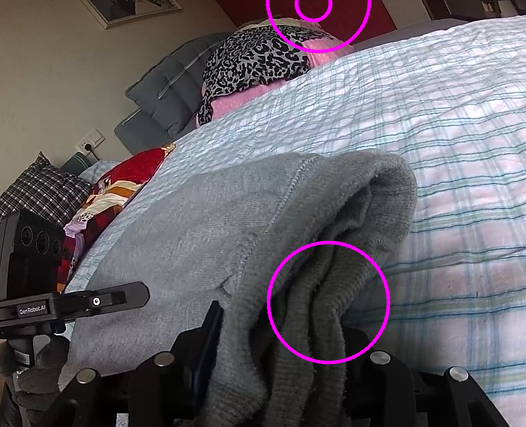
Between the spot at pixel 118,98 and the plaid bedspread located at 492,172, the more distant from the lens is the spot at pixel 118,98.
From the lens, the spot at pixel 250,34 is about 121 centimeters away.
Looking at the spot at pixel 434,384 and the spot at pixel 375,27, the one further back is the spot at pixel 375,27.
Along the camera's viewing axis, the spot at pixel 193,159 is 69 centimeters out.
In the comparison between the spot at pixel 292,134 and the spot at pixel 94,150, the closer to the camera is the spot at pixel 292,134.
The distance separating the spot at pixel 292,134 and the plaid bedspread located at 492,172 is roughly 33 centimeters.
